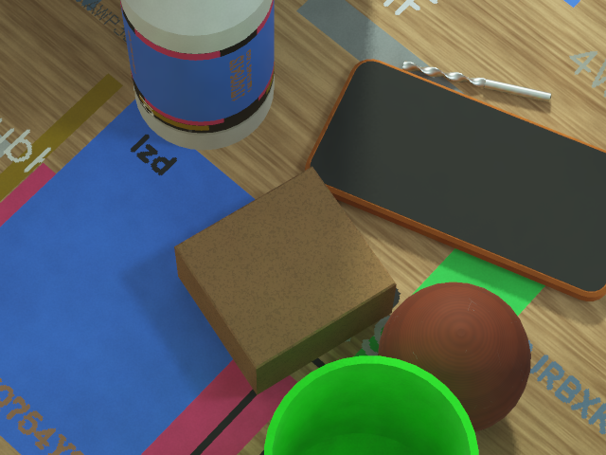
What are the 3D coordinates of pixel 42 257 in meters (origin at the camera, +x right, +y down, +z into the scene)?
(-0.113, 0.013, 0.781)

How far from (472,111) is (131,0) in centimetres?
17.4

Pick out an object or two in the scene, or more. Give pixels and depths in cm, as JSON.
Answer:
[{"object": "box", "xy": [285, 280], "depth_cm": 74.1}]

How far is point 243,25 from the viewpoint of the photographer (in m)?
0.714

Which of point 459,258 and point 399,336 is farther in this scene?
point 459,258

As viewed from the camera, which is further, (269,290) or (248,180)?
(248,180)

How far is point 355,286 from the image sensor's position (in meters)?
0.740

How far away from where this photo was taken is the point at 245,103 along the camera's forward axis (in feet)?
2.544

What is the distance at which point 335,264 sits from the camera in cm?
74.4

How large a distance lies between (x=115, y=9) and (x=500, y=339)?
25.0cm

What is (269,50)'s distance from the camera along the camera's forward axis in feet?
2.496

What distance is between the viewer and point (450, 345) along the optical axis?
70.2 cm

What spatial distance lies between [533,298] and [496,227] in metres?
0.035

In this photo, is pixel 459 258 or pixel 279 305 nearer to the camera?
pixel 279 305

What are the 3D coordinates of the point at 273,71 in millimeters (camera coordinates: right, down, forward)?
(-13, -68, 789)

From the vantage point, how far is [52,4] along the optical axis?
0.831m

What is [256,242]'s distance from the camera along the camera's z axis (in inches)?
29.41

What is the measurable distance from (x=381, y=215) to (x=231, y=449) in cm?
12.3
